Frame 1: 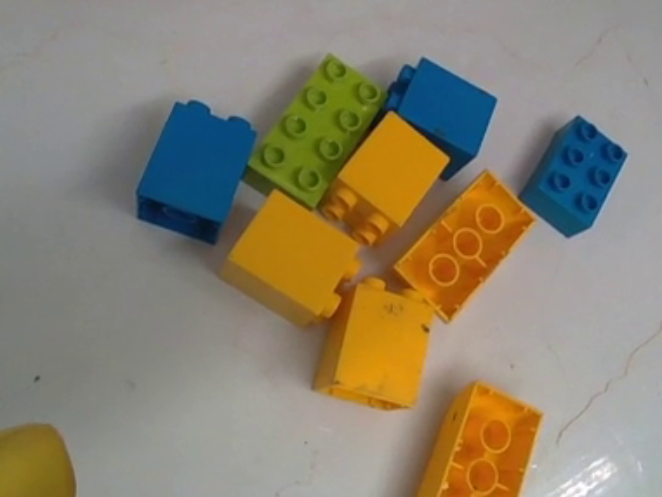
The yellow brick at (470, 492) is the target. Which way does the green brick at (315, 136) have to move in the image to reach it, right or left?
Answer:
Right.
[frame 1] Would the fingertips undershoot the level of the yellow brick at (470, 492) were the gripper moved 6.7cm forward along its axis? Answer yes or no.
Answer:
Yes.
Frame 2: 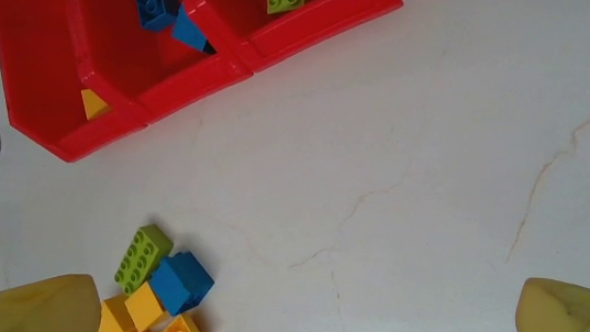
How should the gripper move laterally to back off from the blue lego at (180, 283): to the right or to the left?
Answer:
Right.
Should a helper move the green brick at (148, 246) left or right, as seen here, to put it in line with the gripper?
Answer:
Right.
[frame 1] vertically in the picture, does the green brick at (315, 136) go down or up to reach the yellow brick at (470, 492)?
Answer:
Down.
